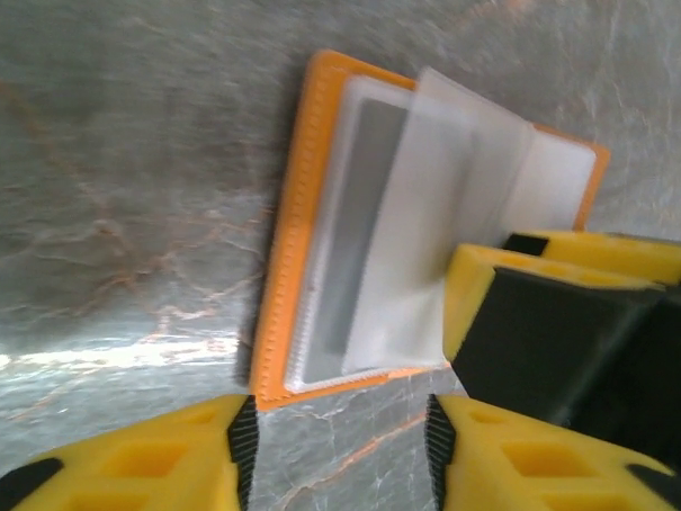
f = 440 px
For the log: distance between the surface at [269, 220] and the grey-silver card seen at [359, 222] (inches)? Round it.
Straight line: 1 inch.
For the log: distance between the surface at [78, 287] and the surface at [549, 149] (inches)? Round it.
Straight line: 7 inches.
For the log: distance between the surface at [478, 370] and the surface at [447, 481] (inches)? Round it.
Straight line: 2 inches.
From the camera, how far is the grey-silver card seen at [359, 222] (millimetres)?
Maybe 130 millimetres.
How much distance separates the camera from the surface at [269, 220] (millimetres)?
The surface at [269, 220] sits about 124 millimetres away.
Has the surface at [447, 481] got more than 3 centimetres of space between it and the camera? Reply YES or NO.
YES
